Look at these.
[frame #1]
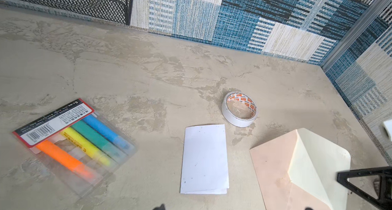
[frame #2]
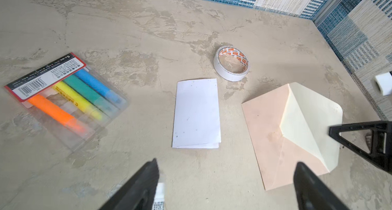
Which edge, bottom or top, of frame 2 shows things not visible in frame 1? bottom
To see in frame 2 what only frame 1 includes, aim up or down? up
